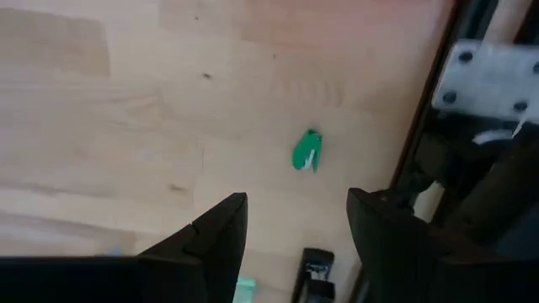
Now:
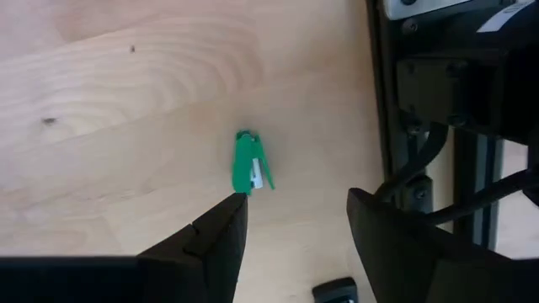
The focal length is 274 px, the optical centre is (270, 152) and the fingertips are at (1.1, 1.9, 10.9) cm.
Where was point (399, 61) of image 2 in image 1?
[425, 133]
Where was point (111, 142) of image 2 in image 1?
[233, 102]
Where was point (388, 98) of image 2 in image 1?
[410, 150]
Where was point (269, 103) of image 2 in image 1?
[337, 121]
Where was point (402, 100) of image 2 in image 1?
[417, 155]
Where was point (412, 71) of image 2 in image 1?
[429, 141]
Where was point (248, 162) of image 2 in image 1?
[307, 150]
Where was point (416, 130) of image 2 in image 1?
[418, 175]
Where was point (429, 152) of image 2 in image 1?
[420, 188]
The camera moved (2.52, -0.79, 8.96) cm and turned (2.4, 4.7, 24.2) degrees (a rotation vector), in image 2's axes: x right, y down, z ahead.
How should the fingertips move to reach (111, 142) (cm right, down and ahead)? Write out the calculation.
Match in image 1: (233, 102)
Lens distortion: small
Without the rotation = (233, 102) rotated by (-2.4, -4.7, -24.2) degrees = (196, 137)
Parallax in x = 196 - 111 = 85 px
Pixels from centre = 196 - 270 = -74 px
Depth = (focal length · move right - pixels from centre · move ahead) / parallax = (274 · 2.52 - (-74) · 8.96) / 85 = (690.48 - (-663.04)) / 85 = 1353.52 / 85 = 15.9 cm
Right of the camera = (x - centre x) · depth / focal length = (111 - 270) · 15.9 / 274 = -9.2 cm
Down from the camera = (y - centre y) · depth / focal length = (142 - 152) · 15.9 / 274 = -0.6 cm
Offset = (right, down, depth) - fingertips = (-9.2, -0.6, 15.9) - (1.1, 1.9, 10.9) = (-10.3, -2.5, 5.0) cm
Would the fingertips close on that exact spot? no
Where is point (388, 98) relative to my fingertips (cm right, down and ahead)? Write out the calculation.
Match in image 1: (410, 150)
Lens distortion: small
Without the rotation = (410, 150) rotated by (-2.4, -4.7, -24.2) degrees = (373, 111)
Parallax in x = 373 - 388 = -15 px
Pixels from centre = 373 - 270 = 103 px
Depth = (focal length · move right - pixels from centre · move ahead) / parallax = (274 · 2.52 - 103 · 8.96) / (-15) = (690.48 - 922.88) / (-15) = -232.4 / (-15) = 15.5 cm
Right of the camera = (x - centre x) · depth / focal length = (388 - 270) · 15.5 / 274 = 6.7 cm
Down from the camera = (y - centre y) · depth / focal length = (98 - 152) · 15.5 / 274 = -3.1 cm
Offset = (right, down, depth) - fingertips = (6.7, -3.1, 15.5) - (1.1, 1.9, 10.9) = (5.6, -5.0, 4.6) cm
Would the fingertips close on that exact spot? no
